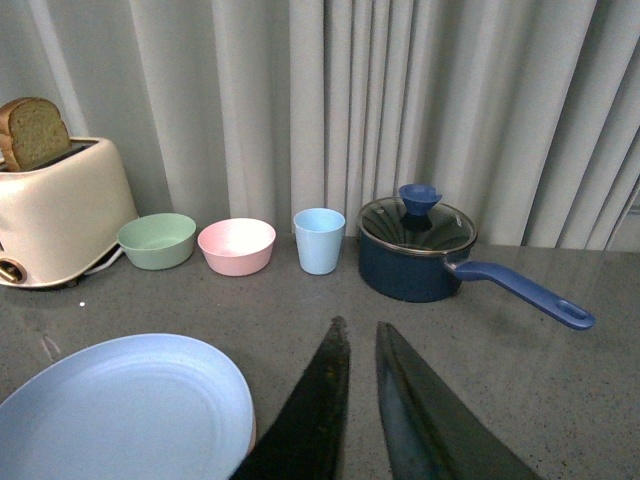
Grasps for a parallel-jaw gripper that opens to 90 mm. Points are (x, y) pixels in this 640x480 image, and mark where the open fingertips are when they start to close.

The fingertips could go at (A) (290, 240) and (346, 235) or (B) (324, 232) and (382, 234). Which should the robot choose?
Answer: A

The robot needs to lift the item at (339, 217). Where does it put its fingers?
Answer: [[289, 237], [349, 238]]

